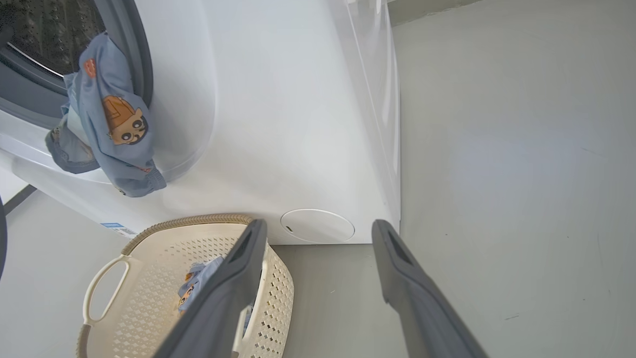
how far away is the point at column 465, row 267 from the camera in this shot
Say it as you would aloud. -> thirty-six centimetres
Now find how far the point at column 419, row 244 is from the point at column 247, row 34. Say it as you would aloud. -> thirty-six centimetres
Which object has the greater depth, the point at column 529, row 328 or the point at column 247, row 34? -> the point at column 529, row 328
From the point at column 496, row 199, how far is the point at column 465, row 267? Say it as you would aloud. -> twelve centimetres
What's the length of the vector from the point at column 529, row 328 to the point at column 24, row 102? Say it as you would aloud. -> sixty-seven centimetres
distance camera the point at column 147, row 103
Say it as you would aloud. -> twenty-six centimetres
